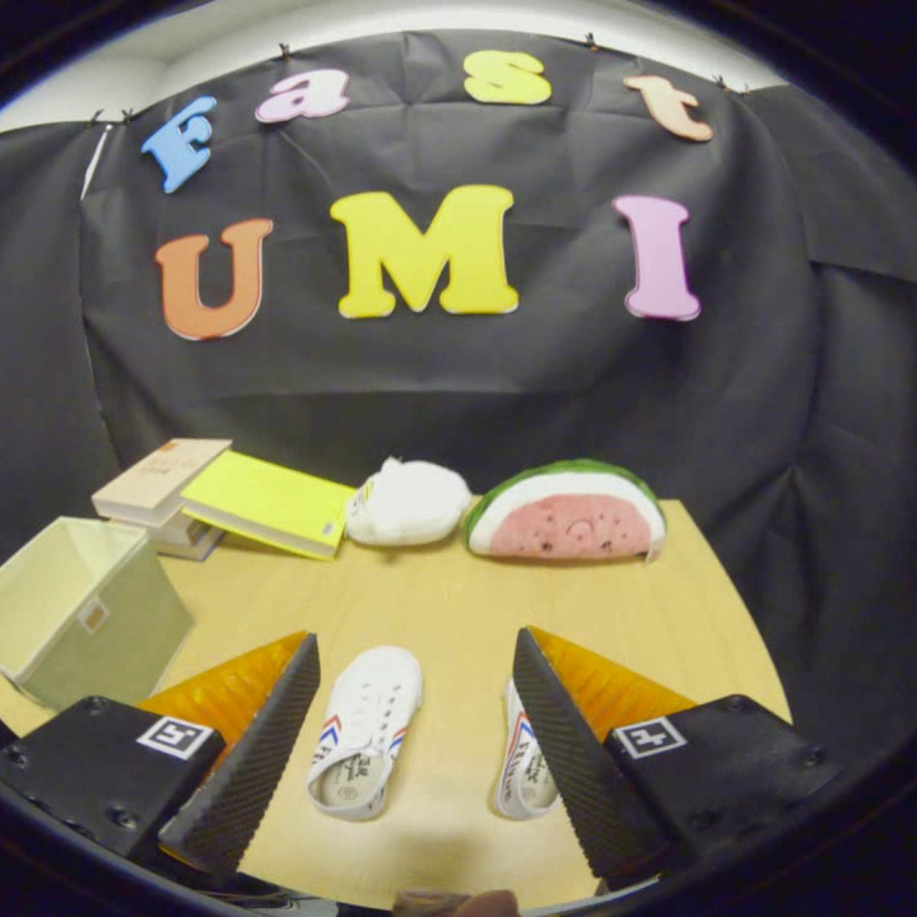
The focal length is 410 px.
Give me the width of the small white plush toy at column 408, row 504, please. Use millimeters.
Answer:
169 millimeters
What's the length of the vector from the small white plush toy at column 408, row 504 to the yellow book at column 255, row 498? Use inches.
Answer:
9.6 inches
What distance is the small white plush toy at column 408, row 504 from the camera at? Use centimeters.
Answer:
57.6 centimeters
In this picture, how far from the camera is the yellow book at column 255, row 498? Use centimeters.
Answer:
60.6 centimeters
